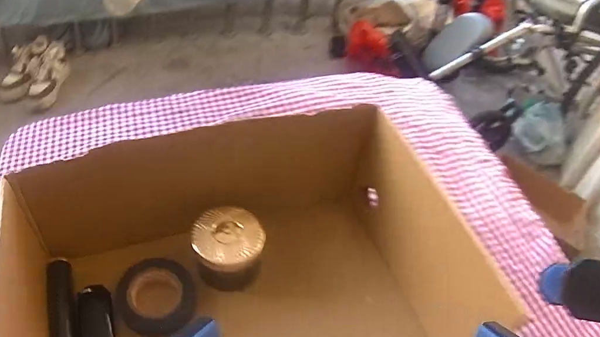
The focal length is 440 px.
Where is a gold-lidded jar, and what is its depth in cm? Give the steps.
Pixel: (228, 236)
Edge pixels: (228, 206), (228, 290)
Size in the image = 290 - 206 = 84 px
Real size ≈ 6.5 cm
Distance from the camera = focal length × real size / size in the image = 440 × 6.5 / 84 = 34.0 cm
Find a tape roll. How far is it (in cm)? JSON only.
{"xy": [156, 295], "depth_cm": 31.1}
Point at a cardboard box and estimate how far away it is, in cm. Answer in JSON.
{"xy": [368, 302], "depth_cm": 35.6}
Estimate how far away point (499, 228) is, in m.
0.442
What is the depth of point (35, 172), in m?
0.245
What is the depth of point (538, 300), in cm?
39.1
